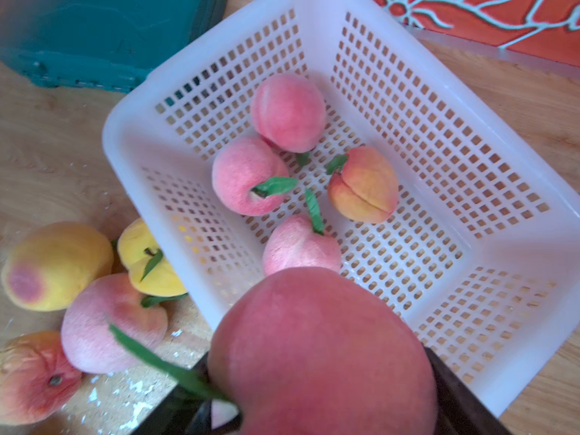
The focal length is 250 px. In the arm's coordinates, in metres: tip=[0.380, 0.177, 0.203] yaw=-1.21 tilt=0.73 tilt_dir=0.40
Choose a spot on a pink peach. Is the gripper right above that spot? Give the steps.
Pink peach: pixel (316, 349)
Going straight down, the gripper lands at: (320, 363)
Gap right in the picture ≈ 0.000 m
Gap up in the picture ≈ 0.009 m
Picture right, in the arm's axes = (cos(yaw), sin(yaw)) = (cos(-1.21), sin(-1.21)) = (0.353, -0.936)
Picture up, in the arm's axes = (-sin(yaw), cos(yaw)) = (0.936, 0.353)
Move = gap right × picture right + gap up × picture up = 0.000 × (0.353, -0.936) + 0.009 × (0.936, 0.353) = (0.008, 0.003) m
New position = tip + move = (0.380, 0.177) + (0.008, 0.003) = (0.388, 0.180) m
Distance to move = √(0.008² + 0.003²) = 0.009 m
Lined up (within 0.02 m)? 0.009 < 0.02, so yes
